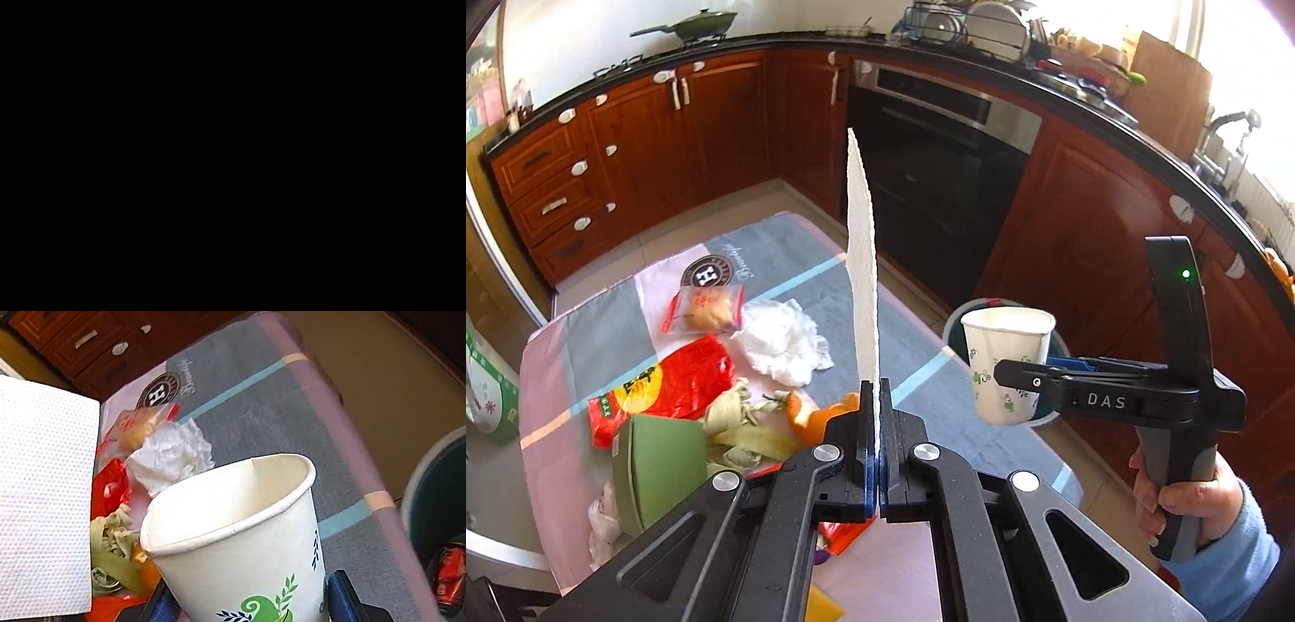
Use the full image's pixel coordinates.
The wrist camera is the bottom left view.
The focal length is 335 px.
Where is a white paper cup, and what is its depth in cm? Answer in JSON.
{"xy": [248, 558], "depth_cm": 9.0}
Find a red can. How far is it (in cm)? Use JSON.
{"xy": [449, 574], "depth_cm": 39.2}
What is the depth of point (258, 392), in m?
0.357
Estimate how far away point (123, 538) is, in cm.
30.5
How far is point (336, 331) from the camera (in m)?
1.089
